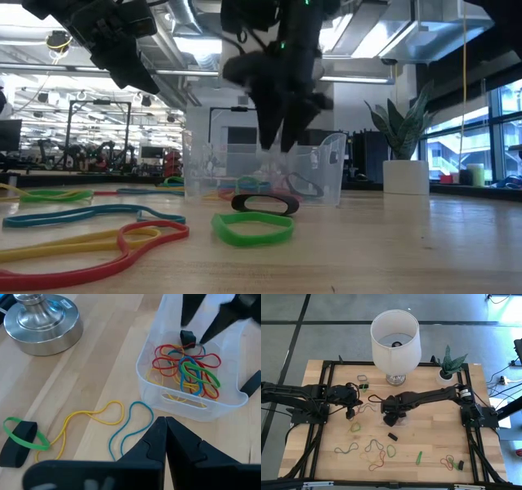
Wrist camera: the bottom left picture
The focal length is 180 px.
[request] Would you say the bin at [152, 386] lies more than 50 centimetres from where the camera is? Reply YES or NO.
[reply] NO
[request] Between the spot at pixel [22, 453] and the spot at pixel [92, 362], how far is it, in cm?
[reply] Looks like 17.3 centimetres.
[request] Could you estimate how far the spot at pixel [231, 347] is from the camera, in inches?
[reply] 13.2 inches from the camera.
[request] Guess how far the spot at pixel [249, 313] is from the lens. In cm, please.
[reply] Somewhere near 16.0 centimetres.
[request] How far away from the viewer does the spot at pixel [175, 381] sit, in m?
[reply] Approximately 0.294 metres.
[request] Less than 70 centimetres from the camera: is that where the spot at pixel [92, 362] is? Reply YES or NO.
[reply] YES
